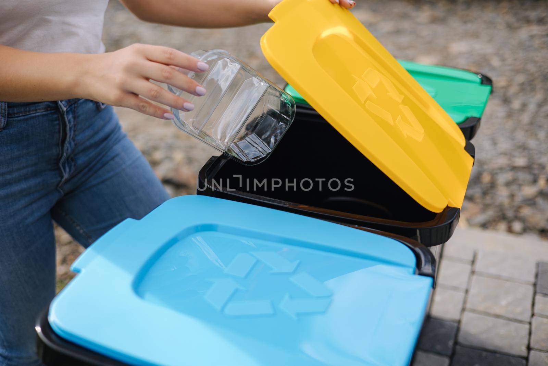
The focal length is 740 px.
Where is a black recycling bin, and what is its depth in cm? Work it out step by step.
Position in the image: (327, 202)
Opposite edges: (211, 158), (459, 215)
Apparent size = √((459 - 211)² + (215 - 158)²) = 254 px
True size ≈ 35.7 cm
Depth = focal length · true size / apparent size = 740 · 35.7 / 254 = 104.0 cm
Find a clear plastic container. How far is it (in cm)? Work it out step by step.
Position in the image: (235, 108)
Opposite edges: (188, 75), (279, 139)
Apparent size = √((279 - 188)² + (139 - 75)²) = 111 px
True size ≈ 14.6 cm
Depth = focal length · true size / apparent size = 740 · 14.6 / 111 = 97.3 cm
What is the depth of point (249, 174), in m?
0.99
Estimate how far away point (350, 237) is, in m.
0.82
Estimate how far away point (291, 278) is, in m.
0.78
